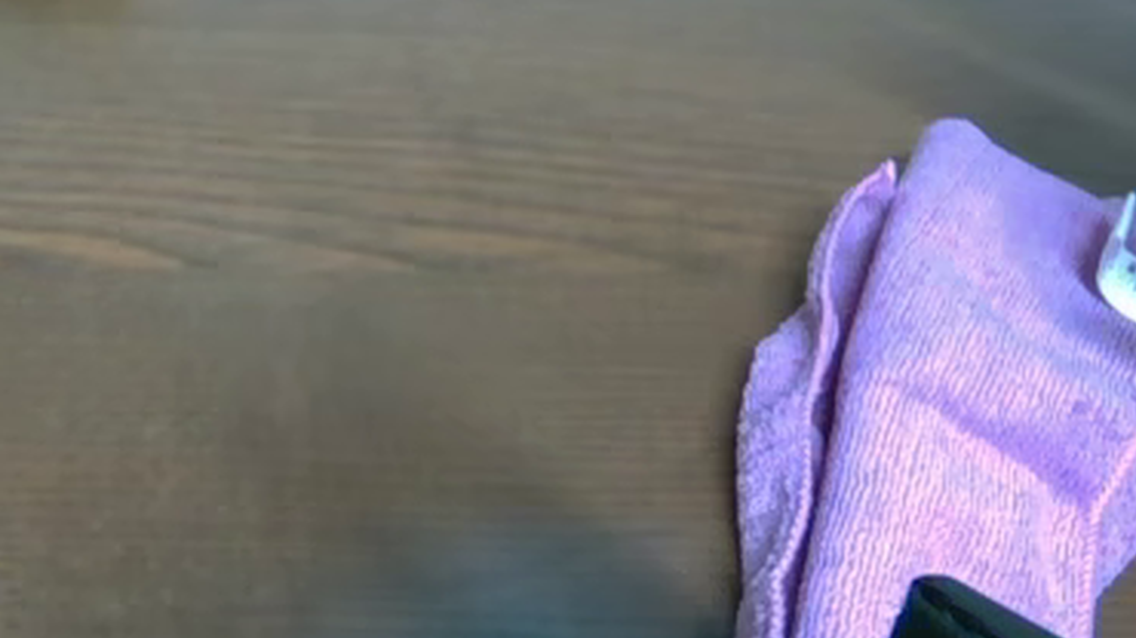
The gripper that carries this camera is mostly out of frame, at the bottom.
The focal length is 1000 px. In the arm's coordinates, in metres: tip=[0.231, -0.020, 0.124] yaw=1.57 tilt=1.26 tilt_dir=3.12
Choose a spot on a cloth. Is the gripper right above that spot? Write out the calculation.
Cloth: at (990, 430)
Where the gripper would land: below the image
Error right in the image ≈ 0.158 m
Error up in the image ≈ 0.113 m
Image right, in the arm's axes = (cos(yaw), sin(yaw)) = (cos(1.57), sin(1.57)) = (0.001, 1.000)
Image up, in the arm's axes = (-sin(yaw), cos(yaw)) = (-1.000, 0.001)
Move = error right · image right + error up · image up = 0.158 · (0.001, 1.000) + 0.113 · (-1.000, 0.001) = (-0.113, 0.158) m
Goal = tip + move = (0.231, -0.020) + (-0.113, 0.158) = (0.118, 0.138) m
Length of the move = √((-0.113)² + 0.158²) = 0.194 m
Lined up (within 0.02 m)? 0.194 ≥ 0.02, so no
